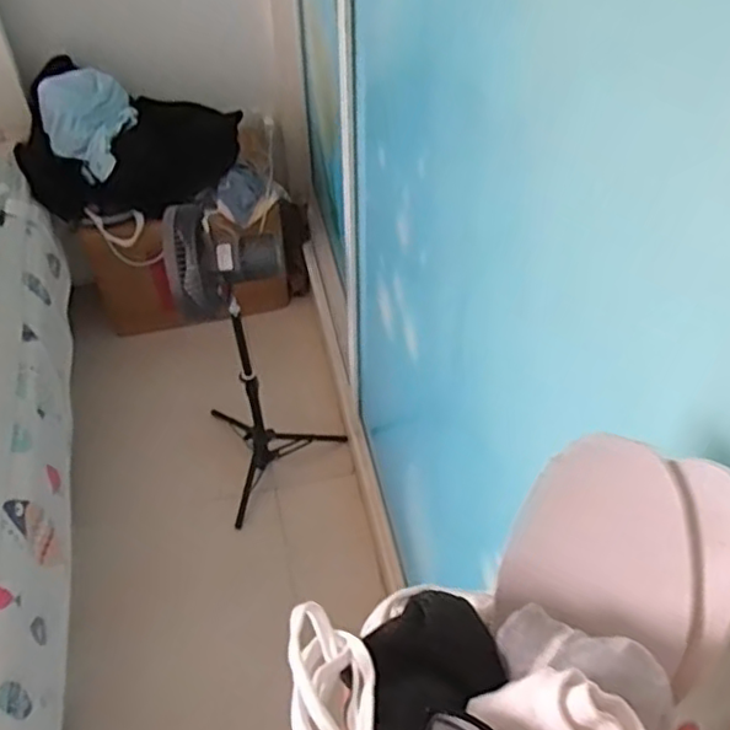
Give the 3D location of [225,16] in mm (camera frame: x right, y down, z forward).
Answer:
(-332, -807, 1893)

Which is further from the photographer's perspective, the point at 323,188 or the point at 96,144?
the point at 323,188

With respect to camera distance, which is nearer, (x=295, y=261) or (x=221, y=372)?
(x=221, y=372)

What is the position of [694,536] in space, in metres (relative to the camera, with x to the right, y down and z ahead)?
(0.141, 0.074, 0.308)

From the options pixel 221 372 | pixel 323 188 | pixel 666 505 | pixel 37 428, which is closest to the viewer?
pixel 666 505

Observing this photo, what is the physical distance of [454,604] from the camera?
32.4 cm

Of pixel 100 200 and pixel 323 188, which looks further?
pixel 323 188

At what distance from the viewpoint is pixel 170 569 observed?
160.3 centimetres

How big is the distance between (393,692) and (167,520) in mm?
1491

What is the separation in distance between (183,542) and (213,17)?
48.89 inches

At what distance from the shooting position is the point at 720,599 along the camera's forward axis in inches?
11.77

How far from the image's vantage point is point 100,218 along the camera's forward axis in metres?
1.804

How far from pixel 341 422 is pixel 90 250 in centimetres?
75.3

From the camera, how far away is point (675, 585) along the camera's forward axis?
0.309m

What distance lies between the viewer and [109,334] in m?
1.995

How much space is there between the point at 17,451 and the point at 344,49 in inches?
33.58

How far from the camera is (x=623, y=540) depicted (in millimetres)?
323

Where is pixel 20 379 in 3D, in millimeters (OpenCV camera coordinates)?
(-647, 31, 1383)

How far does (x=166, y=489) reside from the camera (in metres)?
1.733

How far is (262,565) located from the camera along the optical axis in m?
1.598

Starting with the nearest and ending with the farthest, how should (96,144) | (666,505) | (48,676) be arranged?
(666,505) → (48,676) → (96,144)

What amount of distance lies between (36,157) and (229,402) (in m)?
0.682

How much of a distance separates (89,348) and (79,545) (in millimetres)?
561
